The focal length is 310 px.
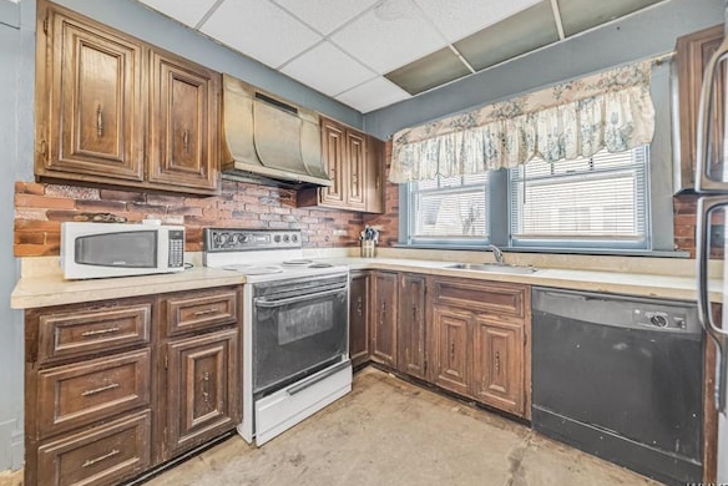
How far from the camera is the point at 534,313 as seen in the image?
1934 mm

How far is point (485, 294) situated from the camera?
2.13 meters

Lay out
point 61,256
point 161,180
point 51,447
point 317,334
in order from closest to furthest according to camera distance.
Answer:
point 51,447 → point 61,256 → point 161,180 → point 317,334

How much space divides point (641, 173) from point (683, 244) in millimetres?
538

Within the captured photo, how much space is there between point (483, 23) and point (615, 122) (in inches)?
44.9

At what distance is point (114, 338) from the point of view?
143 centimetres

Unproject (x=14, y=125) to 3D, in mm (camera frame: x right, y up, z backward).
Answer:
(-1867, 630, -1618)

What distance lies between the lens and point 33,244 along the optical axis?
1.66m

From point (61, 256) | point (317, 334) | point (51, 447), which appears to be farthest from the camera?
point (317, 334)

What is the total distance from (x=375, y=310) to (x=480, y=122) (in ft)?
6.41

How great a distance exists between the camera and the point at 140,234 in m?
1.68

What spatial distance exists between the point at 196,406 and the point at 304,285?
0.91 m

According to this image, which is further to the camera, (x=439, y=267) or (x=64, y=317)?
(x=439, y=267)

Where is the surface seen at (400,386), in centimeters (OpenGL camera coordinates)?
(31, -119, -256)

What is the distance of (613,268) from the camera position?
215cm

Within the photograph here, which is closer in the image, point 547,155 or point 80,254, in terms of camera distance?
point 80,254

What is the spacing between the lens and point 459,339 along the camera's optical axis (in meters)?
2.28

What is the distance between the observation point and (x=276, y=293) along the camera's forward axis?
1966mm

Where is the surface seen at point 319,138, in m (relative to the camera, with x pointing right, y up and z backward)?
(-0.41, 0.97, -2.83)

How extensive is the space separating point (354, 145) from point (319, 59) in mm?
877

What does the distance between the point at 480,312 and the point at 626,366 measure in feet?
2.60

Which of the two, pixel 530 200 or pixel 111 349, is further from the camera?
pixel 530 200

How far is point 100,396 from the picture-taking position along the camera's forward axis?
1.41 metres
